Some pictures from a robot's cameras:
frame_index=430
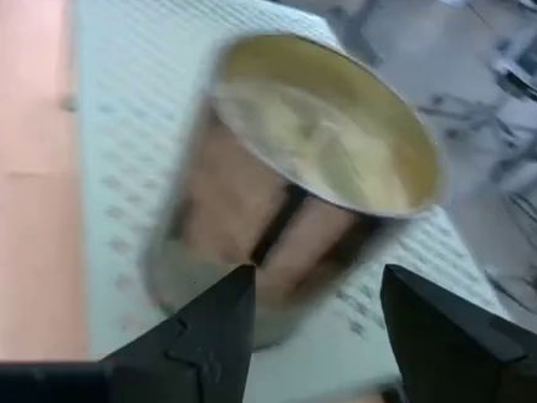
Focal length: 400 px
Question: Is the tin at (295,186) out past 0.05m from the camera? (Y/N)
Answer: Y

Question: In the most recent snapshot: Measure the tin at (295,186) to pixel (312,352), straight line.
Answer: ~0.09m

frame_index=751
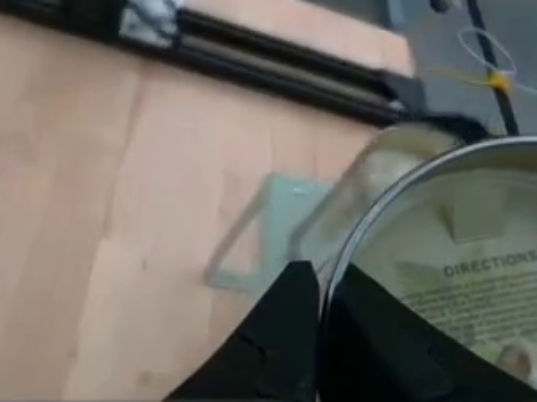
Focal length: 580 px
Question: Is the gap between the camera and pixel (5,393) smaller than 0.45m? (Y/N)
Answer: Y

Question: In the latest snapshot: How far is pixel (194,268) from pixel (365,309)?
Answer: Close to 0.38m.

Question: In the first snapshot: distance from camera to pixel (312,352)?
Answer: Close to 0.16m.

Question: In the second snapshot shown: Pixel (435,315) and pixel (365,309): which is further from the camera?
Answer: Pixel (435,315) is further away.

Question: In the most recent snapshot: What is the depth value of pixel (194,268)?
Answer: The depth is 0.46m.

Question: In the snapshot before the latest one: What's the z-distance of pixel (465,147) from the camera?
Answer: Pixel (465,147) sits about 2.59m away.

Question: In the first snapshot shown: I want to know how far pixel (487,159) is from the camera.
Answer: 2.61m, roughly.

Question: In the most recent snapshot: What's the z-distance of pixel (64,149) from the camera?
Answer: Maybe 0.47m.

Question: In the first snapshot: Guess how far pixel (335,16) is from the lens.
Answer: 3.03m or so.

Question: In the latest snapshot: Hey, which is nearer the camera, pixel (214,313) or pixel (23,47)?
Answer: That would be pixel (214,313).

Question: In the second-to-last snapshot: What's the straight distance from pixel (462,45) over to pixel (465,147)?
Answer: Looks like 1.75m.

